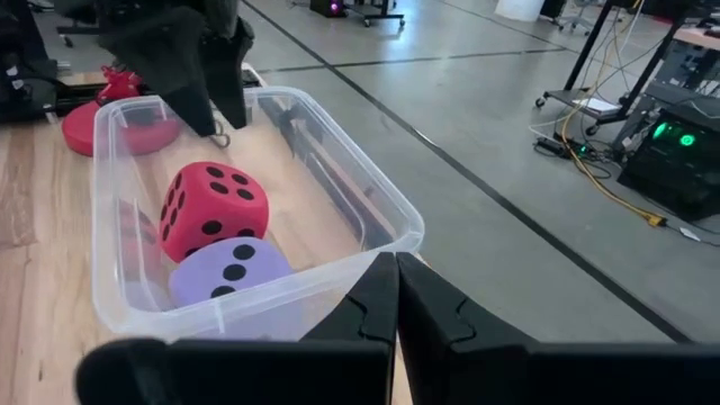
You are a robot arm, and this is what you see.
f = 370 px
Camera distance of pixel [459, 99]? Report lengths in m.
It's roughly 3.03 meters from the lens.

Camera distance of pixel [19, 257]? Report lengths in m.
It's roughly 0.36 meters from the lens.

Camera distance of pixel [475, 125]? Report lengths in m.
It's roughly 2.71 meters from the lens.

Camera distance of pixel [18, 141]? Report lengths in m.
It's roughly 0.50 meters from the lens.

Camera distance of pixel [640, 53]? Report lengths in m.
It's roughly 3.91 meters from the lens.

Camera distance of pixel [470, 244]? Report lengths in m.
It's roughly 1.72 meters from the lens.

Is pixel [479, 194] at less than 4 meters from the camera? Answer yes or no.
yes

